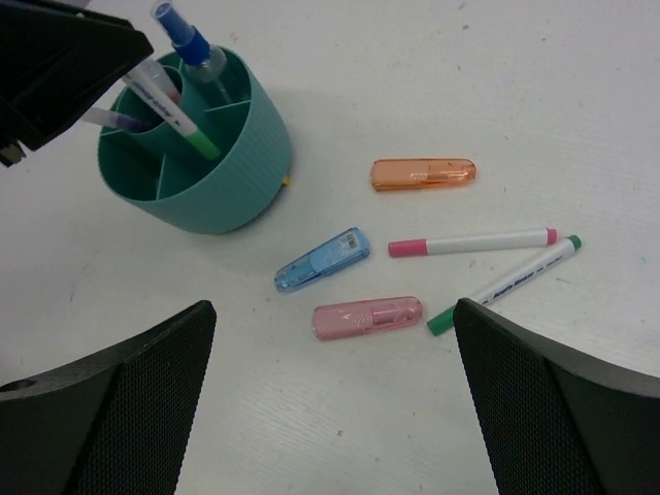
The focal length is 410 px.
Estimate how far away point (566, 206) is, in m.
0.30
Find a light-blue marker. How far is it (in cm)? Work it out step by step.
Location: (323, 258)
Edge pixels: (274, 282), (367, 238)
Span in the image = √((367 − 274)² + (282 − 238)²) = 103 px
Physical span ≈ 8.6 cm
Depth = focal length × physical span ÷ span in the image = 410 × 8.6 ÷ 103 = 34.2 cm
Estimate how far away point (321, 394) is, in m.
0.31
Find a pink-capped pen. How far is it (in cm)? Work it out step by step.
Location: (474, 243)
Edge pixels: (387, 249), (557, 236)
Span in the image = √((557 − 387)² + (249 − 236)²) = 170 px
Physical span ≈ 12.4 cm
Depth = focal length × physical span ÷ span in the image = 410 × 12.4 ÷ 170 = 29.9 cm
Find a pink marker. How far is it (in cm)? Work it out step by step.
Location: (368, 318)
Edge pixels: (312, 324), (422, 311)
Span in the image = √((422 − 312)² + (324 − 311)²) = 111 px
Physical span ≈ 8.4 cm
Depth = focal length × physical span ÷ span in the image = 410 × 8.4 ÷ 111 = 31.0 cm
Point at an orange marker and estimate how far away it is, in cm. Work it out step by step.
Location: (423, 173)
Edge pixels: (370, 175), (476, 173)
Span in the image = √((476 − 370)² + (175 − 173)²) = 106 px
Physical span ≈ 8.5 cm
Depth = focal length × physical span ÷ span in the image = 410 × 8.5 ÷ 106 = 32.9 cm
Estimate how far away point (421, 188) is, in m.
0.34
